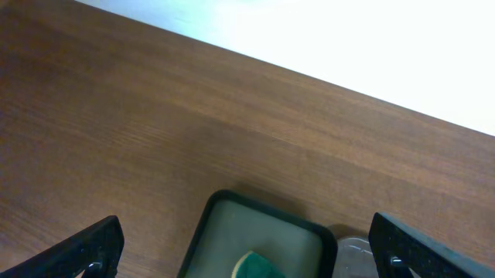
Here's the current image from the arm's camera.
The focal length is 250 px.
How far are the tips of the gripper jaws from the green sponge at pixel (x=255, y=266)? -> 26.9 cm
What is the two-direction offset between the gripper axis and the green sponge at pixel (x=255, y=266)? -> right 1.0 cm / down 22.2 cm
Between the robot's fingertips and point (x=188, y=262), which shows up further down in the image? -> point (x=188, y=262)
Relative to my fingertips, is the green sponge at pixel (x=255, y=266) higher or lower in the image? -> lower
